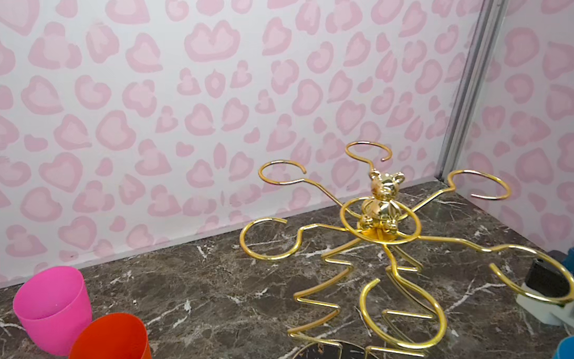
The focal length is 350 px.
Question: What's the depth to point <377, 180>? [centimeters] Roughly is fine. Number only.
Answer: 32

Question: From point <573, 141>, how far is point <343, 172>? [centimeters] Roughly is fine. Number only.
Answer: 42

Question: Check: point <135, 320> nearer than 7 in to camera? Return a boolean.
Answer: false

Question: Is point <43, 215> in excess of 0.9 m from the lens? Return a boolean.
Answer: false

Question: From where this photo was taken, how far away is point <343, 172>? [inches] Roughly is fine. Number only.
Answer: 35

